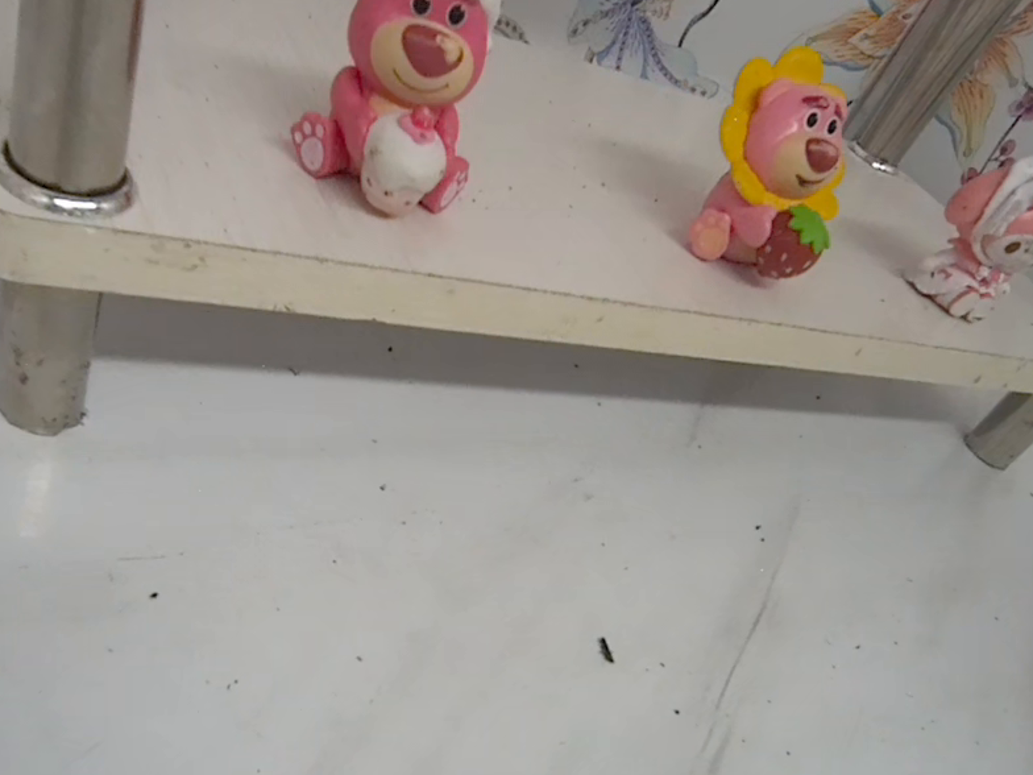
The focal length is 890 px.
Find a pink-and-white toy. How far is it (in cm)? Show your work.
Pixel: (1019, 210)
Edge pixels: (964, 183), (1029, 269)
Span in the image = sqrt((1029 - 964)^2 + (269 - 183)^2) = 108 px
Real span ≈ 4.0 cm
Depth = focal length * real span / span in the image = 890 * 4.0 / 108 = 33.0 cm
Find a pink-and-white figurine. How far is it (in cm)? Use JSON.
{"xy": [386, 132], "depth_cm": 22.8}
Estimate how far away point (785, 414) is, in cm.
40.7
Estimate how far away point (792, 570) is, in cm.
32.5
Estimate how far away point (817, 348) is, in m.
0.313
